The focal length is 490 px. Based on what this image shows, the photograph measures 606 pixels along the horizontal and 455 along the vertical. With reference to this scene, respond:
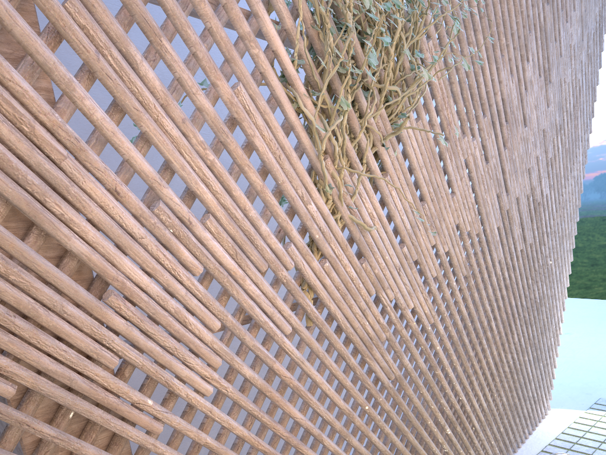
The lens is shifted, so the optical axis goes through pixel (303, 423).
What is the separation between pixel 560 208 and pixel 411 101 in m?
2.66

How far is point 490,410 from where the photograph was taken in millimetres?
3592

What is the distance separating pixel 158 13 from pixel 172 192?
201 cm

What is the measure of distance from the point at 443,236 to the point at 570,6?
83.2 inches

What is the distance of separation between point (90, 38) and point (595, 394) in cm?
577

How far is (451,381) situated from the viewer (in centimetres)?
273

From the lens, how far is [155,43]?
1.02 m

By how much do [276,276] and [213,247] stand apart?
1.09 feet

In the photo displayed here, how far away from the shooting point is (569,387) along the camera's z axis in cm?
562

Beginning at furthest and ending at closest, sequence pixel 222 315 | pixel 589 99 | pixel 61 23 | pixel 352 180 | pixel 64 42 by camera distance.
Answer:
pixel 589 99 → pixel 64 42 → pixel 352 180 → pixel 222 315 → pixel 61 23

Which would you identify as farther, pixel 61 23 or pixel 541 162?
pixel 541 162

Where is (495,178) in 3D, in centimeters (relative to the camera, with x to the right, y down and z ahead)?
(103, -131, 260)

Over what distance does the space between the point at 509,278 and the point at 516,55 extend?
126cm

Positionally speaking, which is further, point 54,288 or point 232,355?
point 232,355

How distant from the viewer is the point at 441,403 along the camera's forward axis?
8.75 ft

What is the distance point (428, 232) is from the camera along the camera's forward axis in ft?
7.02

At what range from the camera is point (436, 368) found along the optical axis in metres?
2.50

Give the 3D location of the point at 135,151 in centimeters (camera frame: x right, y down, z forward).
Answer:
(-35, -57, 103)

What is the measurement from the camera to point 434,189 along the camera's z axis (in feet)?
6.92

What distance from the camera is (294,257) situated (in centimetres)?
149

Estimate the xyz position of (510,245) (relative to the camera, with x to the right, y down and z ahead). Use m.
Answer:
(1.29, -1.11, 3.04)

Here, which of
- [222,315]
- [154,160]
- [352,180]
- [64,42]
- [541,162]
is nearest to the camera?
[222,315]

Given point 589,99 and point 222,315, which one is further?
point 589,99
